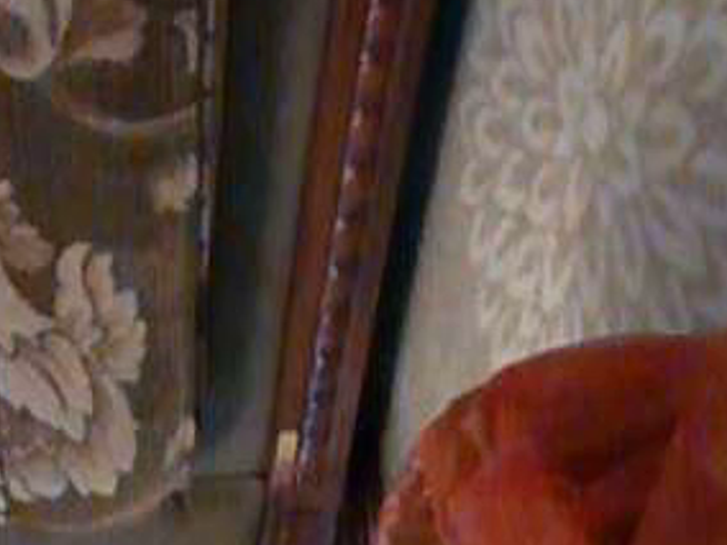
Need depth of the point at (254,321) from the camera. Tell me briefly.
819 mm.
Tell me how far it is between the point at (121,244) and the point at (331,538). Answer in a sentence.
I get 418 mm.
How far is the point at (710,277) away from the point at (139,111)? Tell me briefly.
About 391 mm, straight-line.
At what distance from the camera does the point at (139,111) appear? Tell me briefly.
Somewhere near 608 mm.
